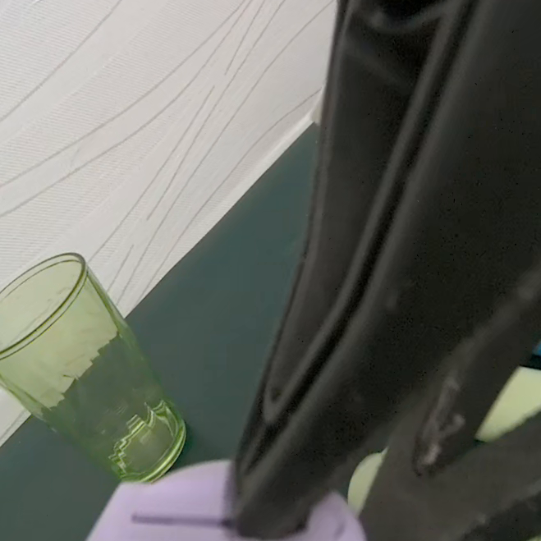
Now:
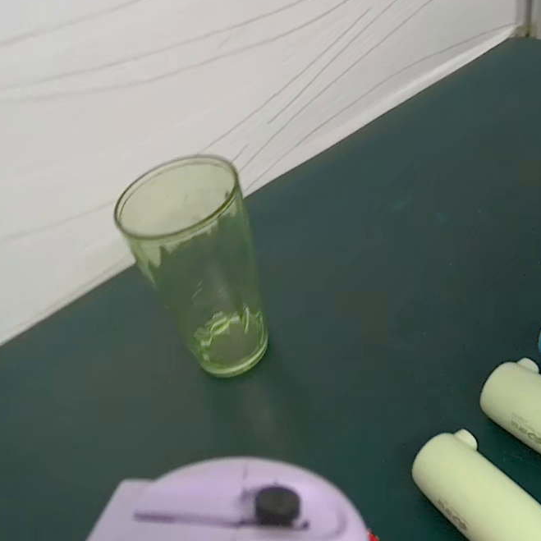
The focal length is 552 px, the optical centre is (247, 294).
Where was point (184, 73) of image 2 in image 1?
[43, 196]
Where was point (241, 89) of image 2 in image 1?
[109, 195]
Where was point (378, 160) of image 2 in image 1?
[263, 218]
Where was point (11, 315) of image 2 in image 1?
out of view
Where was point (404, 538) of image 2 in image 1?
out of view
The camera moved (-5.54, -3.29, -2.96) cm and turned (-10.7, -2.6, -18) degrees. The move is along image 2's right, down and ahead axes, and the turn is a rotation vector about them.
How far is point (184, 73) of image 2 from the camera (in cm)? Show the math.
Match in image 1: (43, 196)
Lens distortion: small, but non-square pixels can throw off triangulation
Depth ≈ 50.9 cm
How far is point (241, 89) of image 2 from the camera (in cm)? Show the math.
Match in image 1: (109, 195)
Lens distortion: small, but non-square pixels can throw off triangulation
Depth ≈ 54.8 cm
